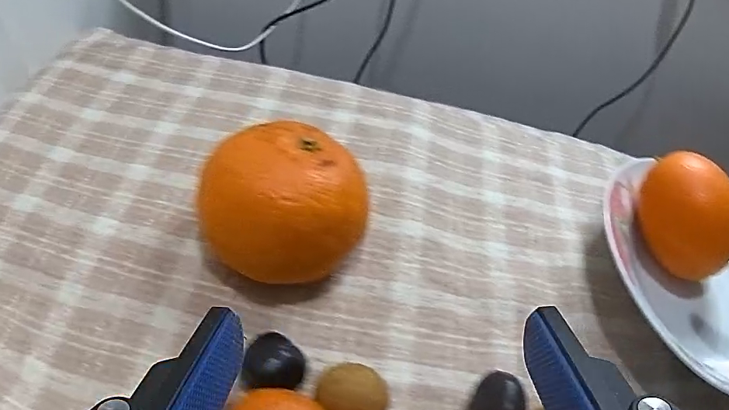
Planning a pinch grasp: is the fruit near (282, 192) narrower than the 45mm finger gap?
nope
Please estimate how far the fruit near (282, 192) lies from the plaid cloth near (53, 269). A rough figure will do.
Approximately 116mm.
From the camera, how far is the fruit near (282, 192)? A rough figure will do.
Approximately 176mm.
